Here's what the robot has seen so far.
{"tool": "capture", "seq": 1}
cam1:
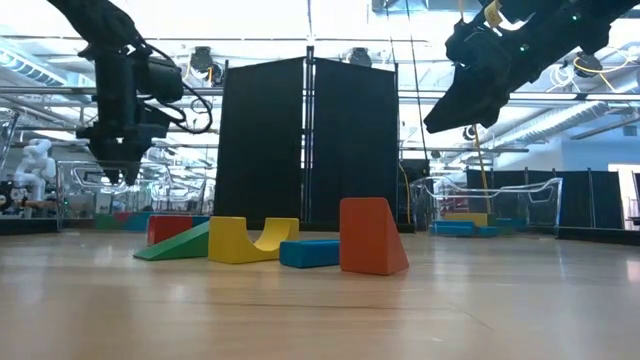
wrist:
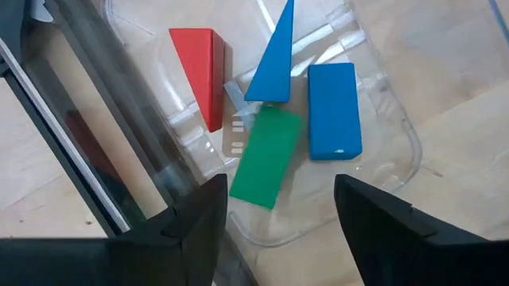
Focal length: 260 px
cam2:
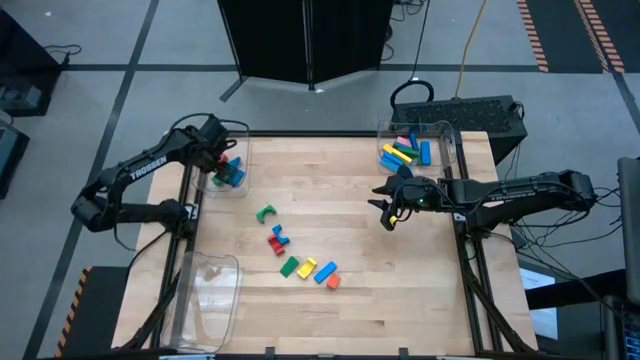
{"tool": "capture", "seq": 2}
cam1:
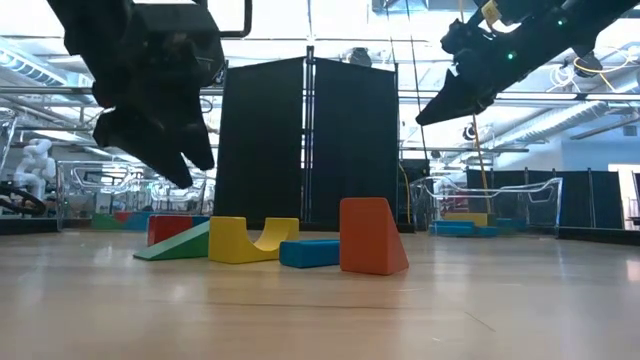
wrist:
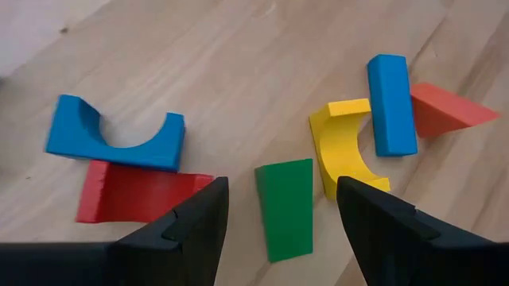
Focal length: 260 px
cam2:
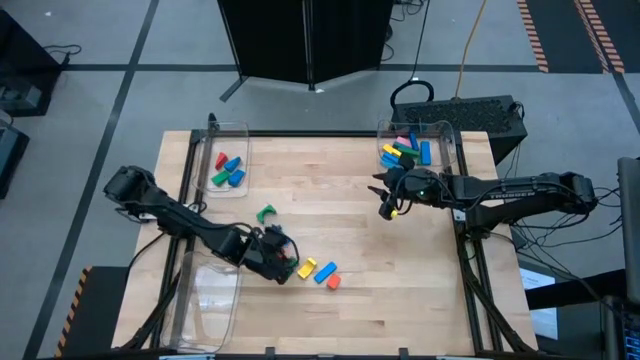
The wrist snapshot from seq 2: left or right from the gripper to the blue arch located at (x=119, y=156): left
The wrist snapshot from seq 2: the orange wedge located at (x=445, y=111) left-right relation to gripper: right
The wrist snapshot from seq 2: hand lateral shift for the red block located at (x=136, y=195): left 7cm
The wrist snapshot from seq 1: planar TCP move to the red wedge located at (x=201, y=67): left 4cm; up 5cm
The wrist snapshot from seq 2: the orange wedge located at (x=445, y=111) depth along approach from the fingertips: 8cm
